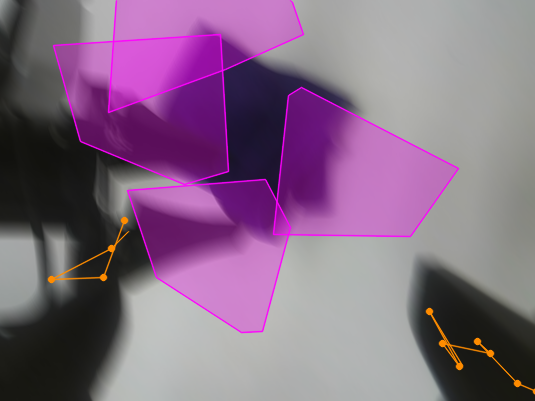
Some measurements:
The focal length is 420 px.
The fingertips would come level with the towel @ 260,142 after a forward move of 0.275 metres.
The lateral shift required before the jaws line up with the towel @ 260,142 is 0.001 metres to the left.
